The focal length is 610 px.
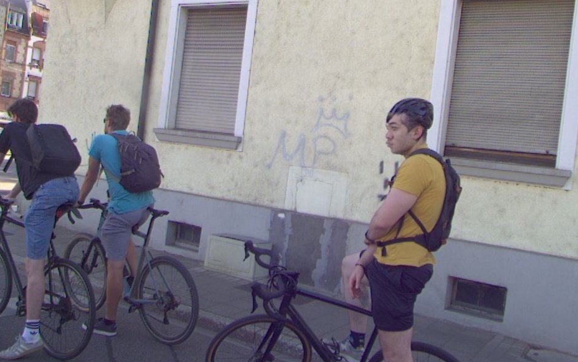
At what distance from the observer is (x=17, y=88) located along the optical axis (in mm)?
65114

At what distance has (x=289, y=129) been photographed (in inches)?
306

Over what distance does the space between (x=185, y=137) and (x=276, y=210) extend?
174cm

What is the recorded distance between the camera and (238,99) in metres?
8.30

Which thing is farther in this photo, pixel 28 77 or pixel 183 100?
pixel 28 77

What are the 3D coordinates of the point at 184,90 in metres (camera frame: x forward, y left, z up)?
(8.86, 1.53, 1.26)

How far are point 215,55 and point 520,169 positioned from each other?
14.6 ft

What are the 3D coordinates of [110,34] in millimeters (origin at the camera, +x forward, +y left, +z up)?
(9476, 2806, 2206)

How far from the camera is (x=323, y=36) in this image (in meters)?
7.53

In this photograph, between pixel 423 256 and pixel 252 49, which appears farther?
pixel 252 49

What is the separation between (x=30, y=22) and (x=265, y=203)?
219 feet

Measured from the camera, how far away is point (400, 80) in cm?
703

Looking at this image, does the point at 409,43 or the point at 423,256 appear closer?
the point at 423,256

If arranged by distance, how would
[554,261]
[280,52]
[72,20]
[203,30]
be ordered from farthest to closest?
[72,20], [203,30], [280,52], [554,261]

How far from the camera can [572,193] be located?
20.1 feet

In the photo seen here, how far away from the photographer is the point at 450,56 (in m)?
6.76

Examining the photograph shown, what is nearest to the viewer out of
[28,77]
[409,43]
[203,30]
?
[409,43]

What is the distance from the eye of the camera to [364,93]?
728 centimetres

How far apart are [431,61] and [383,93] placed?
2.10 ft

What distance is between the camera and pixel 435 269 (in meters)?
3.28

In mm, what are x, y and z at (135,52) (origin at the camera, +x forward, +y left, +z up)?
(9178, 2324, 1871)

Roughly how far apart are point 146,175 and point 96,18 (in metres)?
5.58

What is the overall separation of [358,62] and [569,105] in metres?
2.39
